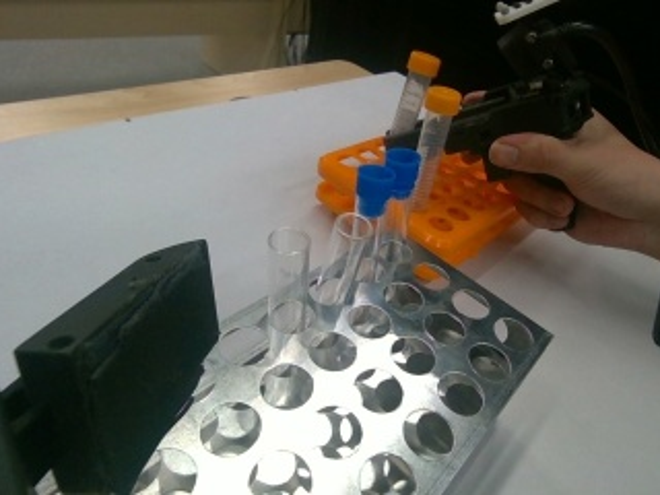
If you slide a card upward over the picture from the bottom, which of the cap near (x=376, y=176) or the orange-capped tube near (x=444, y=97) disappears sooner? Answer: the cap
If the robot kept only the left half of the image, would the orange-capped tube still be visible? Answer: no
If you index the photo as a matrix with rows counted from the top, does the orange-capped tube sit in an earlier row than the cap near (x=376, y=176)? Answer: yes
